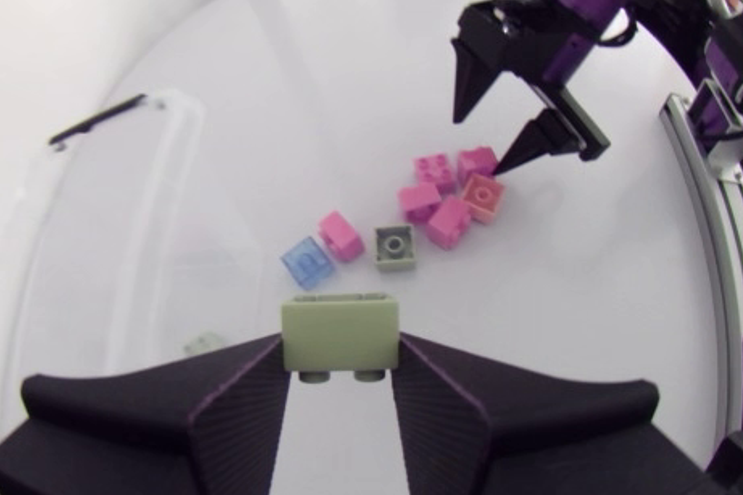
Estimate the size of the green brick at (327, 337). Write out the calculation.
True span ≈ 3.1 cm
Edges: (283, 339), (399, 336)
Span in the image = √((399 − 283)² + (339 − 336)²) = 116 px
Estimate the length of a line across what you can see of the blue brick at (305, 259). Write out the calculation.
True span ≈ 3.4 cm
Edges: (296, 247), (320, 279)
Span in the image = √((320 − 296)² + (279 − 247)²) = 40 px
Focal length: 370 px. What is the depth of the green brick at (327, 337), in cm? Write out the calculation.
Depth = focal length × true span ÷ span in the image = 370 × 3.1 ÷ 116 = 9.9 cm
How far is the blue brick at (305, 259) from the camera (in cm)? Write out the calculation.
Depth = focal length × true span ÷ span in the image = 370 × 3.4 ÷ 40 = 31.4 cm
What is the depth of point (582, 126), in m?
0.201
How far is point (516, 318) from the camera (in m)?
0.257
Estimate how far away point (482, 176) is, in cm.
29.3
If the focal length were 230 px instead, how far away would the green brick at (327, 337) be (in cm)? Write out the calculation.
Depth = focal length × true span ÷ span in the image = 230 × 3.1 ÷ 116 = 6.1 cm
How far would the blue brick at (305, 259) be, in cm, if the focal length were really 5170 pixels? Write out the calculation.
Depth = focal length × true span ÷ span in the image = 5170 × 3.4 ÷ 40 = 439.4 cm
